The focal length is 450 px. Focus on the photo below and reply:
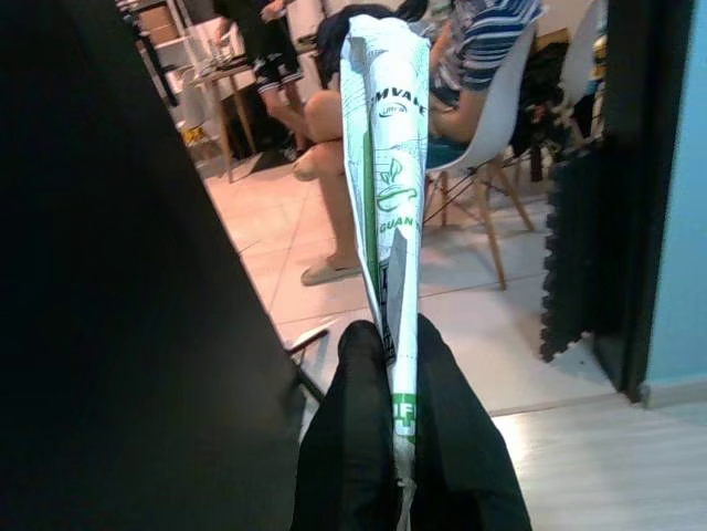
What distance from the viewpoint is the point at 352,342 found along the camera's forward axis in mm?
86

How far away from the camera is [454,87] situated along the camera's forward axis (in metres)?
1.23

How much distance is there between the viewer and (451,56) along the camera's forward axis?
122.4cm

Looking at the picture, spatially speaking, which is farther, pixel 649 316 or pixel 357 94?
pixel 649 316

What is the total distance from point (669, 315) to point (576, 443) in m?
0.32

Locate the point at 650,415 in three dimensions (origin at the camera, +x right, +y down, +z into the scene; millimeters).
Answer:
(622, 319, 958)

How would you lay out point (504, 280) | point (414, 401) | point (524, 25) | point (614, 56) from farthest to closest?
point (504, 280) > point (524, 25) > point (614, 56) > point (414, 401)

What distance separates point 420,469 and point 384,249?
50mm

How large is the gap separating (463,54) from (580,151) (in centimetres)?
45.0

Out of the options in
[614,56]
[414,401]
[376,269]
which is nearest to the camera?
[414,401]

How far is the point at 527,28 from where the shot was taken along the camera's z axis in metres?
1.05

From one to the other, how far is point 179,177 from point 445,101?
78.1 centimetres

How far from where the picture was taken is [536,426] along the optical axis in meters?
1.00

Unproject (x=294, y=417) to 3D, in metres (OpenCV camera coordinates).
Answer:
(-0.153, 0.365, 1.081)

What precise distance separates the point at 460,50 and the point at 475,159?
283 millimetres

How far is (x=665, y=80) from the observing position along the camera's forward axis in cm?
65.0

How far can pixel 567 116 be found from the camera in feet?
4.51

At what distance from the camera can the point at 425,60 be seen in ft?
0.42

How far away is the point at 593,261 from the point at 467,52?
57.9 cm

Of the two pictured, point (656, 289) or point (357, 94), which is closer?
point (357, 94)

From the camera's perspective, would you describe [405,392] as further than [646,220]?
No

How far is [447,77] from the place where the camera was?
4.108 feet

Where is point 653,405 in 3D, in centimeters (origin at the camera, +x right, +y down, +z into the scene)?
(63.5, 30.1, 96.7)
